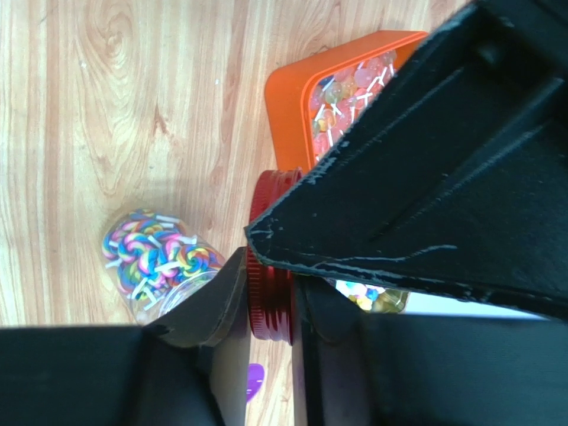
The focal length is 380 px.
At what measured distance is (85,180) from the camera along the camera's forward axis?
0.920 ft

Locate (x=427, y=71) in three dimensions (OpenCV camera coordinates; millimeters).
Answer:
(32, -31, 86)

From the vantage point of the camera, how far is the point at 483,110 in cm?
8.5

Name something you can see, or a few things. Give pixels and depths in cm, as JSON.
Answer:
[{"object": "red lid", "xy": [269, 304], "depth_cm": 11.9}]

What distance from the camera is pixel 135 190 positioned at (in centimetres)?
30.8

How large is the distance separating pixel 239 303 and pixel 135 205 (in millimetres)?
250

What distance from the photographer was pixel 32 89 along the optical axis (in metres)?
0.24

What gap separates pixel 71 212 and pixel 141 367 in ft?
0.95

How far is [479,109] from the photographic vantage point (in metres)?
0.09

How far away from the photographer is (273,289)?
117mm

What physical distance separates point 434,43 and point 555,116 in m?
0.03

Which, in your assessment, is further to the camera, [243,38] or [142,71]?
[243,38]

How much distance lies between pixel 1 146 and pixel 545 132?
0.29 meters

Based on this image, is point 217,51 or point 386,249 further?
point 217,51

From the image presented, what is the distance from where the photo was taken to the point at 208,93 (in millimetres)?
318

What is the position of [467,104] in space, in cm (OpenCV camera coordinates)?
(4.1, -2.5, 8.7)

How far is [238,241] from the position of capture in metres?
0.40
